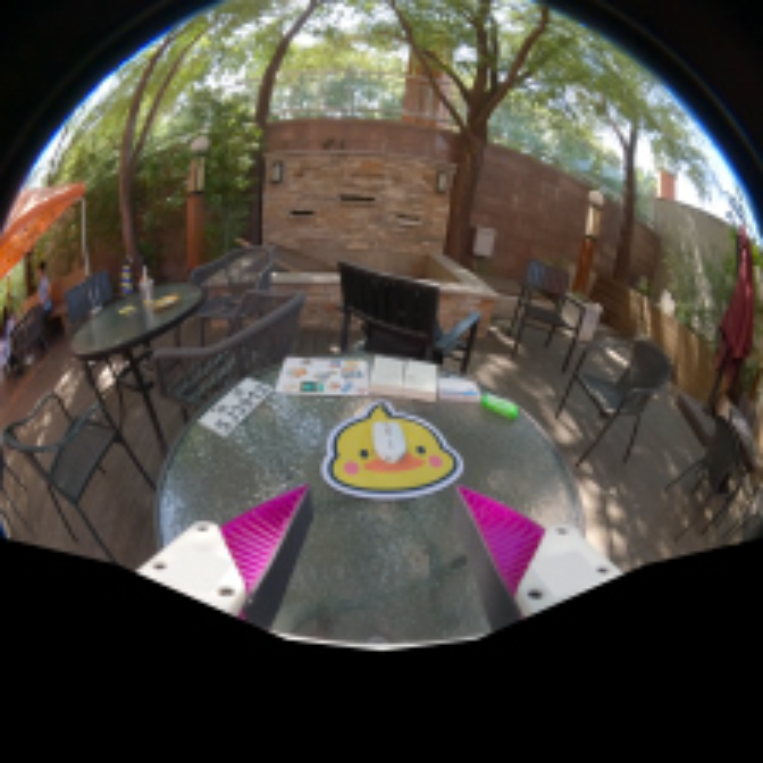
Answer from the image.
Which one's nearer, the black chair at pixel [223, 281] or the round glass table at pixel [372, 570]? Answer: The round glass table
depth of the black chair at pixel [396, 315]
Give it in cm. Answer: 119cm
